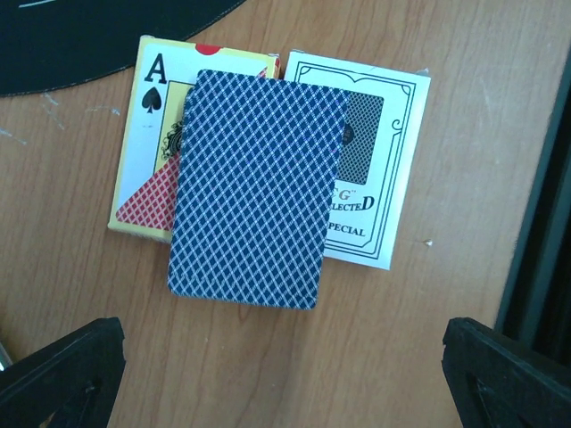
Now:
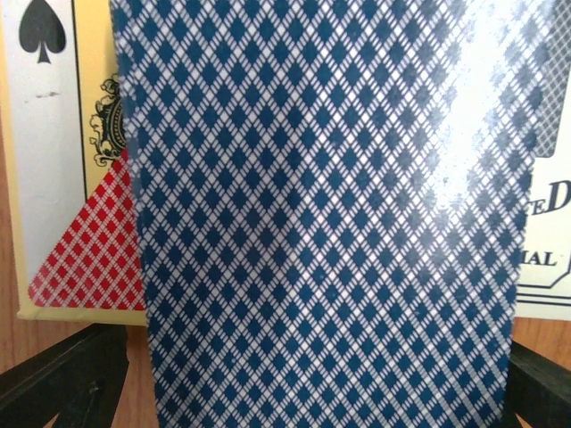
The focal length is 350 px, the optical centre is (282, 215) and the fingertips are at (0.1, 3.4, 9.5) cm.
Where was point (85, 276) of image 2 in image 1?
[144, 210]
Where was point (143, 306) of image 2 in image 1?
[168, 228]
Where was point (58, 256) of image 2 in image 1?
[134, 198]
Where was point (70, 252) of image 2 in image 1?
[140, 197]
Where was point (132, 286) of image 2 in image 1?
[165, 218]
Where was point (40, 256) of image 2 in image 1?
[126, 197]
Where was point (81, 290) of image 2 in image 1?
[141, 216]
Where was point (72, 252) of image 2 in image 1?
[141, 197]
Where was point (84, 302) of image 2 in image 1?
[141, 223]
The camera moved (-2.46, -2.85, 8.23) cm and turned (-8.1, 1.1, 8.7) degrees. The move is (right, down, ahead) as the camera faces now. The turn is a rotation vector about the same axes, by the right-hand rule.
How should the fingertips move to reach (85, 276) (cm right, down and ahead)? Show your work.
Match in image 1: (144, 210)
Lens distortion: small
Without the rotation = (144, 210) rotated by (8.1, -1.1, -8.7) degrees = (132, 182)
Disparity in y = 182 - 276 = -94 px
Pixels from centre = 182 - 215 = -33 px
Depth = (focal length * move down - pixels from centre * move ahead) / disparity = (350 * (-2.85) - (-33) * 8.23) / (-94) = (-997.5 - (-271.59)) / (-94) = -725.91 / (-94) = 7.7 cm
Right of the camera = (x - centre x) * depth / focal length = (85 - 282) * 7.7 / 350 = -4.3 cm
Down from the camera = (y - centre y) * depth / focal length = (276 - 215) * 7.7 / 350 = 1.3 cm
From the fingertips = (right, down, depth) - fingertips = (-4.3, 1.3, 7.7) - (0.1, 3.4, 9.5) = (-4.4, -2.1, -1.8) cm
Between the fingers? no
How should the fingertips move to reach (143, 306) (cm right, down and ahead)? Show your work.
Match in image 1: (168, 228)
Lens distortion: small
Without the rotation = (168, 228) rotated by (8.1, -1.1, -8.7) degrees = (160, 196)
Disparity in y = 196 - 306 = -110 px
Pixels from centre = 196 - 215 = -19 px
Depth = (focal length * move down - pixels from centre * move ahead) / disparity = (350 * (-2.85) - (-19) * 8.23) / (-110) = (-997.5 - (-156.37)) / (-110) = -841.13 / (-110) = 7.6 cm
Right of the camera = (x - centre x) * depth / focal length = (143 - 282) * 7.6 / 350 = -3.0 cm
Down from the camera = (y - centre y) * depth / focal length = (306 - 215) * 7.6 / 350 = 2.0 cm
From the fingertips = (right, down, depth) - fingertips = (-3.0, 2.0, 7.6) - (0.1, 3.4, 9.5) = (-3.1, -1.4, -1.9) cm
Between the fingers? no
